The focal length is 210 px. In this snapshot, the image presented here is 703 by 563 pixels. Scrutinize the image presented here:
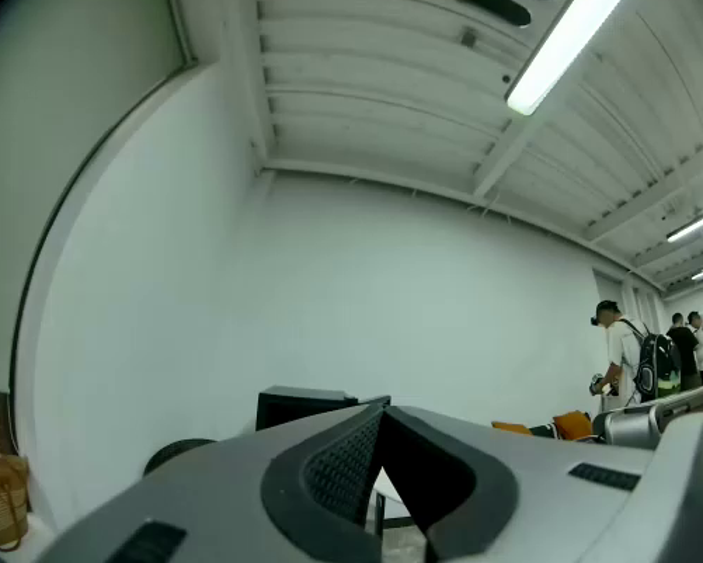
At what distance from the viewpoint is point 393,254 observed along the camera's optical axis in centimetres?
163.7

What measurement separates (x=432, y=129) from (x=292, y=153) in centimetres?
118.0

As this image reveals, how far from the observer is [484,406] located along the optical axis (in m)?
1.243

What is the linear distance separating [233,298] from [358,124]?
1.611m

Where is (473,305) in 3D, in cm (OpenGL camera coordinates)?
(98.2, -18.2, -153.0)

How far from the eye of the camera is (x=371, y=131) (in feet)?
5.053

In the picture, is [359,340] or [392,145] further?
[392,145]

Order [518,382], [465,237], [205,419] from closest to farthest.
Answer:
1. [205,419]
2. [518,382]
3. [465,237]

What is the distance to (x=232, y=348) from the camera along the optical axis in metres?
1.316

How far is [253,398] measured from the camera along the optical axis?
1213 mm

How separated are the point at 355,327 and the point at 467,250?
1202 mm

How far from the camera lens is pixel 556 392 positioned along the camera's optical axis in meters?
1.266

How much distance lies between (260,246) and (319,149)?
3.270 feet

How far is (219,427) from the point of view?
111.7 centimetres

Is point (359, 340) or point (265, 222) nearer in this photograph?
point (359, 340)

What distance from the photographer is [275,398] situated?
732 millimetres

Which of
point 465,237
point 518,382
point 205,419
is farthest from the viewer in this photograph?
point 465,237

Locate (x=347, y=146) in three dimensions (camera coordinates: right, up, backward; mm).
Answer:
(-59, 1169, -1705)

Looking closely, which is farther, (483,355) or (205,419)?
(483,355)

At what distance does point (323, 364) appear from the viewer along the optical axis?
1320mm

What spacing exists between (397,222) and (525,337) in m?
1.525

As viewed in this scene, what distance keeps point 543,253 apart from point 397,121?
2.016m

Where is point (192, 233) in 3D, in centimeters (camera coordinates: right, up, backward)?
(-92.4, 28.9, -110.6)
